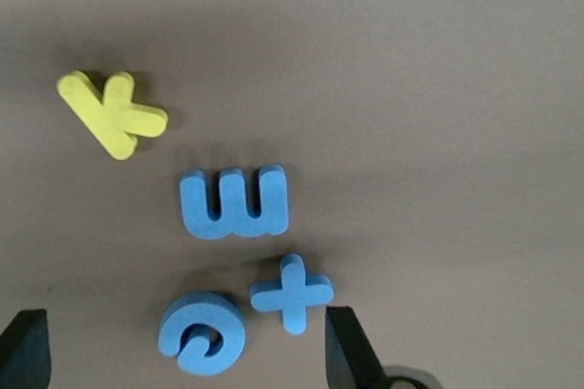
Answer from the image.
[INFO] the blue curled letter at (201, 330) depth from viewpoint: 8in
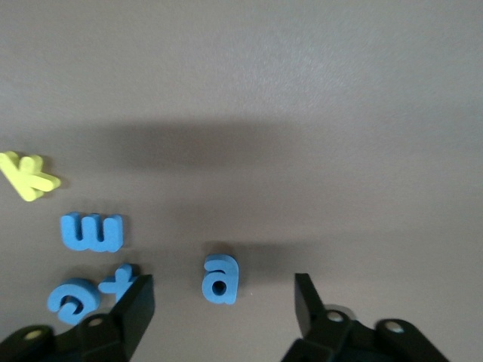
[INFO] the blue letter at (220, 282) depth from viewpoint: 8in
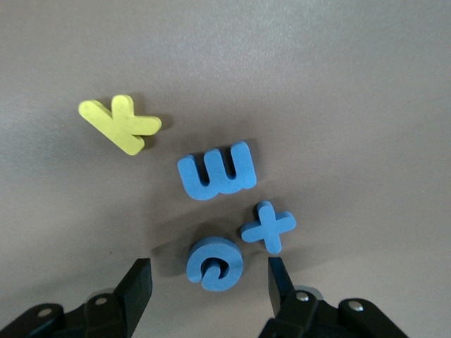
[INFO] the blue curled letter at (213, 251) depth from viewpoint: 6in
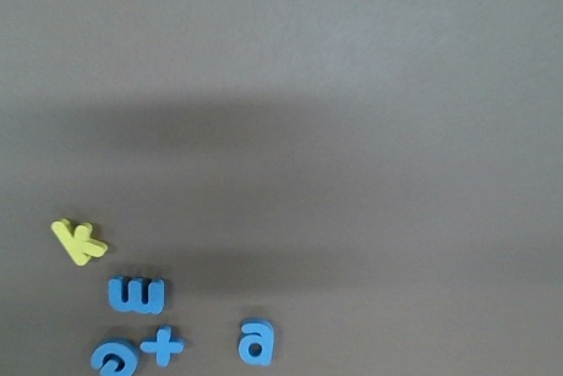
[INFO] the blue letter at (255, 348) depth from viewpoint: 13in
